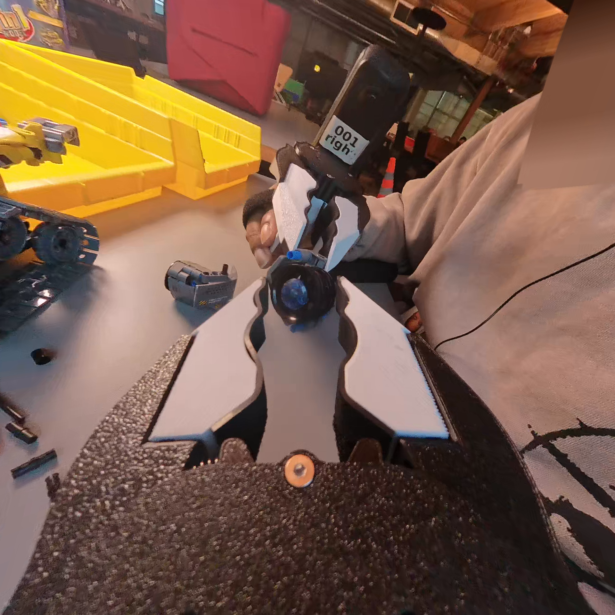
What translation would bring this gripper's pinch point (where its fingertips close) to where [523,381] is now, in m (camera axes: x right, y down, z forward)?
(0.156, 0.068, 0.034)

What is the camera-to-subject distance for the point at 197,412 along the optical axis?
6.7cm

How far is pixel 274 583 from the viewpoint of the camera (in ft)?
0.128

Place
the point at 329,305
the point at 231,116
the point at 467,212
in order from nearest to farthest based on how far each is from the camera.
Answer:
the point at 329,305, the point at 467,212, the point at 231,116

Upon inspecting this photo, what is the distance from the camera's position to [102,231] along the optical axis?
283 mm

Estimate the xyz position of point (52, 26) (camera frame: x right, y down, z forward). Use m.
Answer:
(-0.414, -0.457, 0.419)

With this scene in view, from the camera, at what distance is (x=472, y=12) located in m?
4.578

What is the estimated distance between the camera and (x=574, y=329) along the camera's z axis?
0.170m

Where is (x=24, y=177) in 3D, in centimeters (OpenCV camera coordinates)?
(-33.0, -15.2, 30.1)

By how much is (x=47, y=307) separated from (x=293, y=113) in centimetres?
160.2

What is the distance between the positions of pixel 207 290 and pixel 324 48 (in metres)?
6.503

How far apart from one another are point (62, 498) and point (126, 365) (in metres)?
0.159

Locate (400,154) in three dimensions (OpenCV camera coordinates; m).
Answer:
(1.327, -2.193, 3.692)

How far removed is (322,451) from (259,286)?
136 mm

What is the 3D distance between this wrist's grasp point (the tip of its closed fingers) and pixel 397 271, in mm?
336

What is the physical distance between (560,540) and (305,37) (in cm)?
670.5

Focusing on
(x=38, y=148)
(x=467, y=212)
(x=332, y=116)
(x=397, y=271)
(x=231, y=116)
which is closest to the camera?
(x=38, y=148)

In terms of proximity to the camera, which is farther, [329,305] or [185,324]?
[185,324]

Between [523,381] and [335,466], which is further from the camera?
[523,381]

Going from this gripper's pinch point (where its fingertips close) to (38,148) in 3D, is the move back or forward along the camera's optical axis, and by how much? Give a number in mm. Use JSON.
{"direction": "forward", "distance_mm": 23}

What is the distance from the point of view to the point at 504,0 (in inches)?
164.20

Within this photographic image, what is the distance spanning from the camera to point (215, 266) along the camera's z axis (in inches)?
12.05

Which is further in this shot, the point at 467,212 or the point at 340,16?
the point at 340,16

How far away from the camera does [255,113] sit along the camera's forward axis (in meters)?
0.877

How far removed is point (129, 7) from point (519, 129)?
2501mm

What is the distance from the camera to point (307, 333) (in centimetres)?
27.5

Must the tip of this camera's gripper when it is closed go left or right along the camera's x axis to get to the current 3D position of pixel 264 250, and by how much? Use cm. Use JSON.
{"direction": "left", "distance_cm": 3.4}
